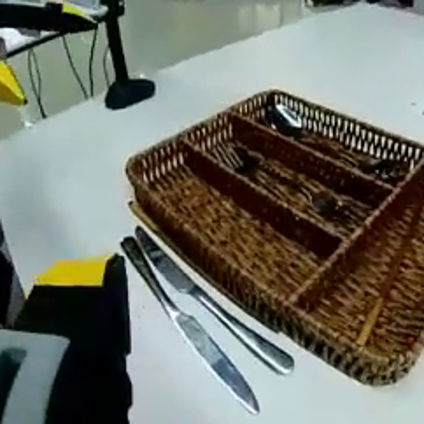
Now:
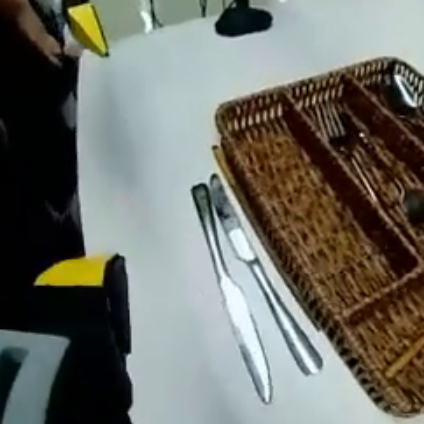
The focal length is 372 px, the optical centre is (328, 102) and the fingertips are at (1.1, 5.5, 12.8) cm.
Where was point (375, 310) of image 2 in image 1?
[322, 298]
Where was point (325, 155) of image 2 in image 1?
[232, 179]
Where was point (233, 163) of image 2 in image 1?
[152, 209]
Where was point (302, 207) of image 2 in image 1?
[224, 233]
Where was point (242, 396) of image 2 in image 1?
[231, 414]
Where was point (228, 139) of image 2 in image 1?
[142, 187]
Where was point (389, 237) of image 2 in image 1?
[310, 230]
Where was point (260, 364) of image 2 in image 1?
[236, 379]
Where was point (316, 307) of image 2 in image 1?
[266, 308]
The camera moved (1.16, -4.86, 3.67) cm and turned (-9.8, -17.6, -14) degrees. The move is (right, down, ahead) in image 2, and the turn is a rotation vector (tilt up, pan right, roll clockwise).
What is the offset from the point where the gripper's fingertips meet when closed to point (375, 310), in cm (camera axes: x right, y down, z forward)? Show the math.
Same point in image 1: (322, 298)
Lens distortion: too large to triangulate
Estimated depth ≈ 26.4 cm
Right of the camera ≈ 3.8 cm
Down from the camera ≈ 16.8 cm
From the fingertips = (right, down, depth) - fingertips = (3.8, 16.8, 26.4) - (1.1, 5.5, 12.8) = (2.7, 11.3, 13.6) cm
Would closing now pinch that exact spot? no
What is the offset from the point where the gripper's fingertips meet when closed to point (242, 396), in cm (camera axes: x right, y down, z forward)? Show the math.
Same point in image 1: (231, 414)
Lens distortion: too large to triangulate
Estimated depth ≈ 21.0 cm
Right of the camera ≈ -6.5 cm
Down from the camera ≈ 22.4 cm
From the fingertips = (right, down, depth) - fingertips = (-6.5, 22.4, 21.0) - (1.1, 5.5, 12.8) = (-7.6, 16.9, 8.2) cm
Would closing now pinch that exact spot? no
